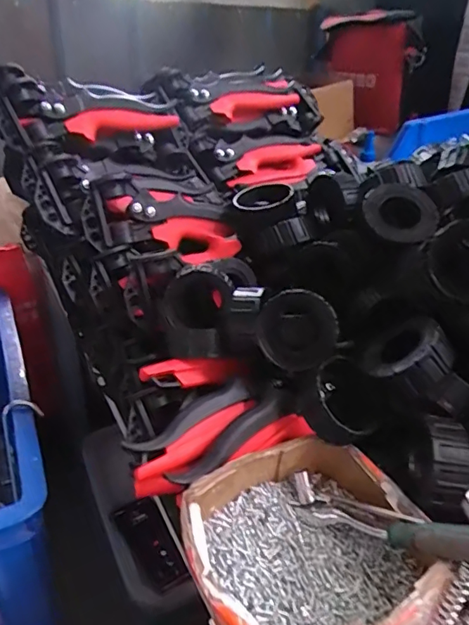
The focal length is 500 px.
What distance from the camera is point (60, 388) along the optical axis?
103.6 cm

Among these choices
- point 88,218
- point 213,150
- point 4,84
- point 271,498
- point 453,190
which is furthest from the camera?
point 213,150

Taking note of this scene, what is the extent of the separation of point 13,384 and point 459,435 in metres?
0.587

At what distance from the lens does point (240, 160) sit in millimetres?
697

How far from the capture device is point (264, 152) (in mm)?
709

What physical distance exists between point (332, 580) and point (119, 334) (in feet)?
0.992

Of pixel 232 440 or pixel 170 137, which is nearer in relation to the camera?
pixel 232 440

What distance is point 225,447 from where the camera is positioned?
39.8 centimetres

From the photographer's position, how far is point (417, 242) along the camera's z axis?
43.1cm

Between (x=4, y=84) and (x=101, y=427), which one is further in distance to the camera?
(x=101, y=427)

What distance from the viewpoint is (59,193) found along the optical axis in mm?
563

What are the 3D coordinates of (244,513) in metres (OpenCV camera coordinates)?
(0.008, 0.155, 0.384)

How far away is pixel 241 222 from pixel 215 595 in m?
0.362

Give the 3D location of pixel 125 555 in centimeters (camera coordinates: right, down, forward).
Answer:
(-17.5, 39.2, 80.4)

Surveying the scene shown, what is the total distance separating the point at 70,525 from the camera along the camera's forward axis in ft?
3.394

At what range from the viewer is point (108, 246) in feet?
1.711

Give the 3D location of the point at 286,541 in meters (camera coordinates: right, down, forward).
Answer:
(0.040, 0.173, 0.378)

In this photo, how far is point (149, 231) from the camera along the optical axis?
0.545 m

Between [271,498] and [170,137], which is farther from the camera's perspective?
[170,137]

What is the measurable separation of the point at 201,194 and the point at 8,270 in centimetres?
58.7

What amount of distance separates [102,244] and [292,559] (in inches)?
13.82

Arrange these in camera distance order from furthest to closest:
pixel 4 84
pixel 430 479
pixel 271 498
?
1. pixel 4 84
2. pixel 271 498
3. pixel 430 479

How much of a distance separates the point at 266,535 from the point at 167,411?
14.6 cm
